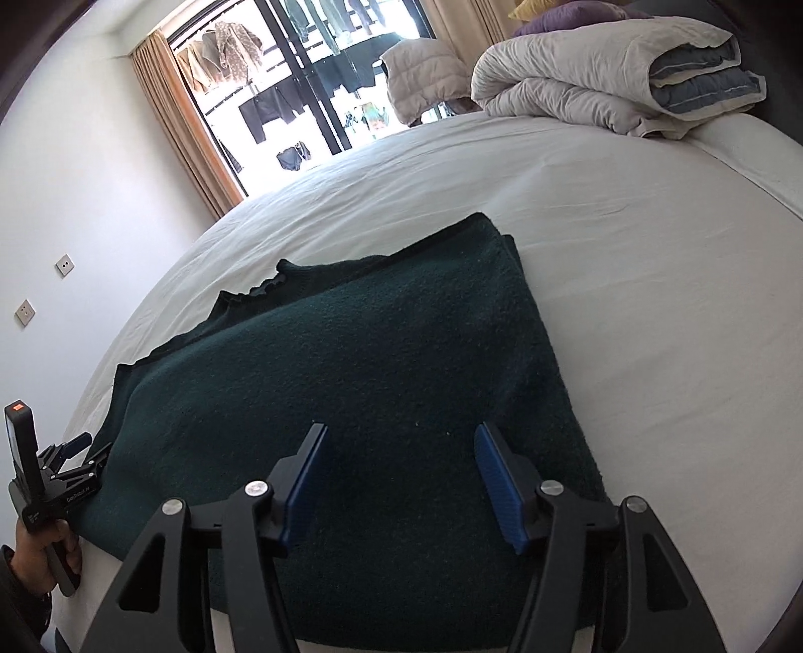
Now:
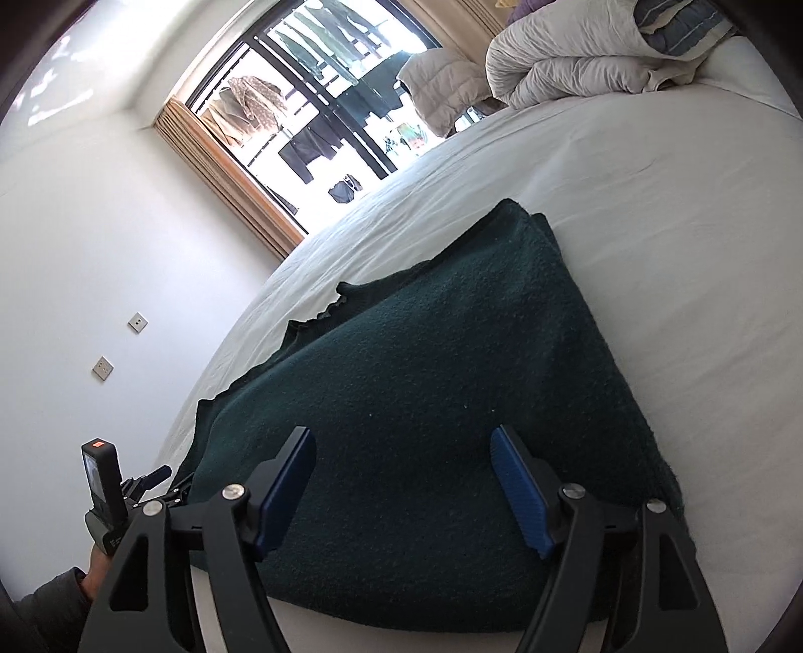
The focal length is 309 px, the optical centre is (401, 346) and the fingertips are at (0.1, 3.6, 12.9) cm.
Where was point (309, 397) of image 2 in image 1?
[242, 387]
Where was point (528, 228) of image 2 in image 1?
[501, 252]
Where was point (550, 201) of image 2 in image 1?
[517, 222]
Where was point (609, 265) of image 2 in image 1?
[571, 303]
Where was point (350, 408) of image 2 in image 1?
[290, 409]
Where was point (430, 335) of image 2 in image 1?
[381, 343]
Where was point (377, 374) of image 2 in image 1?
[321, 376]
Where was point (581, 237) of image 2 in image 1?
[546, 267]
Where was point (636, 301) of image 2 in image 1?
[595, 345]
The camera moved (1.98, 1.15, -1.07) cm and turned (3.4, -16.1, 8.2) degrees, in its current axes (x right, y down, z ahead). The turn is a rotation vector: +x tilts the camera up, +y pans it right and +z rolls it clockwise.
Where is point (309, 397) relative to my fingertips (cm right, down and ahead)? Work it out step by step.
In image 1: (242, 387)
Lens distortion: too large to triangulate
Depth ≈ 19.5 cm
Right of the camera ≈ -6.0 cm
Down from the camera ≈ 3.3 cm
Offset = (right, down, depth) - fingertips = (-6.0, 3.3, 19.5) - (0.1, 3.6, 12.9) = (-6.1, -0.3, 6.6) cm
Between the fingers? no
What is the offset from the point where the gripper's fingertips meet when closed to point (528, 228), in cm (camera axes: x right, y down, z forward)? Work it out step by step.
In image 1: (501, 252)
Lens distortion: too large to triangulate
Depth ≈ 16.4 cm
Right of the camera ≈ 7.6 cm
Down from the camera ≈ -7.1 cm
Offset = (right, down, depth) - fingertips = (7.6, -7.1, 16.4) - (0.1, 3.6, 12.9) = (7.5, -10.7, 3.5) cm
Between the fingers? no
